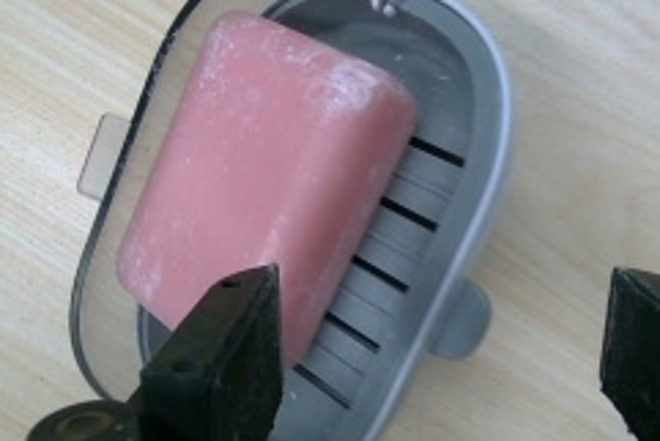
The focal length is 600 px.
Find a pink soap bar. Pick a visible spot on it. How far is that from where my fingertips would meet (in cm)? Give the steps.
Where the fingertips would meet: at (440, 319), depth ≈ 11.2 cm
Pink soap bar: at (286, 138), depth ≈ 13.3 cm
Ahead = object depth − fingertip depth = 13.3 − 11.2 = 2.1 cm
Right of the fingertips ≈ -3.3 cm
Down from the fingertips ≈ -3.9 cm
Straight-line distance = √(ahead² + right² + down²) = √(2.1² + (-3.3)² + (-3.9)²) = 5.5 cm
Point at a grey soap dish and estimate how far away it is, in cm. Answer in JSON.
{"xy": [447, 184], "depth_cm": 14.9}
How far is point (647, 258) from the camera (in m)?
0.186
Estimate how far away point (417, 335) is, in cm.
13.5
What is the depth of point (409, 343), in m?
0.136
